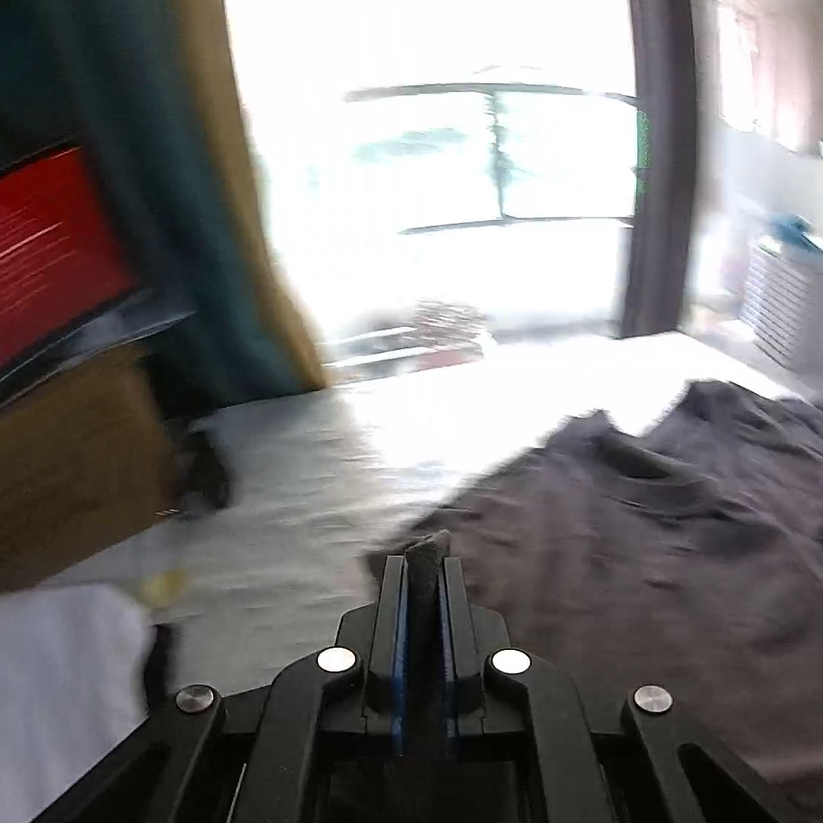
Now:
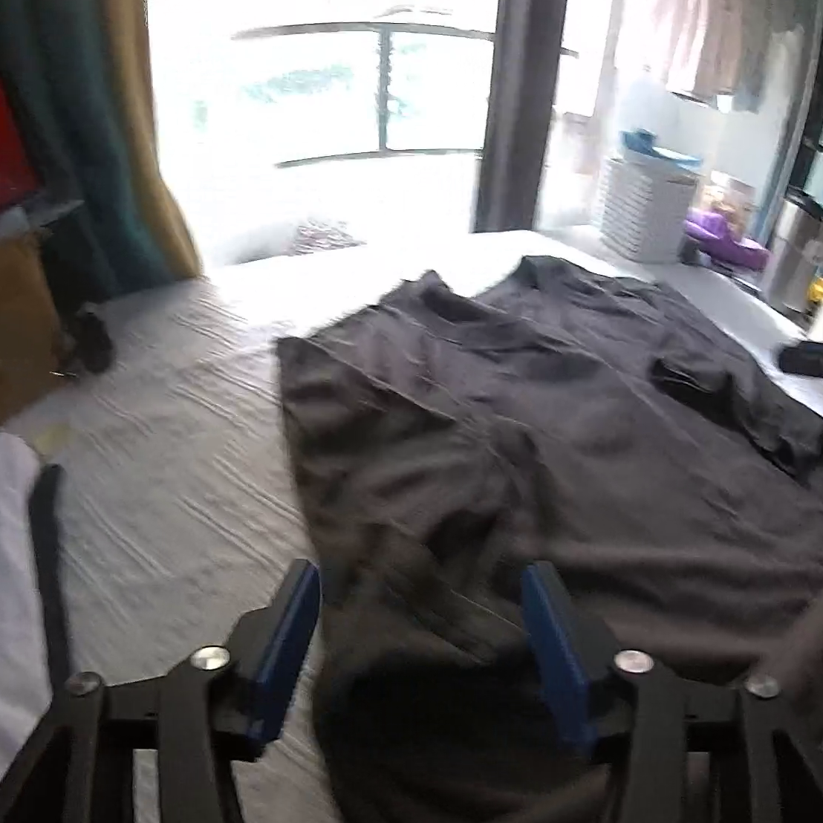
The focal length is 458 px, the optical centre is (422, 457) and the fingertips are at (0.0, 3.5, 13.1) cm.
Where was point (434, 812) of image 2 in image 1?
out of view
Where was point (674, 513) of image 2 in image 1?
out of view
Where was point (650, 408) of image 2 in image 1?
out of view
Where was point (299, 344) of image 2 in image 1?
[457, 503]
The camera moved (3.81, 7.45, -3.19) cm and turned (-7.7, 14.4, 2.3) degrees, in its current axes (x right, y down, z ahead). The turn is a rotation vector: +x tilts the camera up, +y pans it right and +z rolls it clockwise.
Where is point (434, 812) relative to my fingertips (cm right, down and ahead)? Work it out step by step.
Match in image 1: out of view, so can't triangulate
Depth by eye ≈ 13.5 cm
Right of the camera ≈ 0.4 cm
Down from the camera ≈ 13.5 cm
Offset = (right, down, depth) − fingertips = (0.4, 13.5, 13.5) − (0.0, 3.5, 13.1) = (0.4, 10.0, 0.4) cm
Between the fingers? no
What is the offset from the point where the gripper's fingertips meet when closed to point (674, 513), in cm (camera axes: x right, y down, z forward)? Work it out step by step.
Match in image 1: out of view, so can't triangulate
Depth by eye ≈ 24.5 cm
Right of the camera ≈ 15.2 cm
Down from the camera ≈ 3.4 cm
Offset = (right, down, depth) − fingertips = (15.2, 3.4, 24.5) − (0.0, 3.5, 13.1) = (15.2, -0.1, 11.4) cm
Between the fingers? no
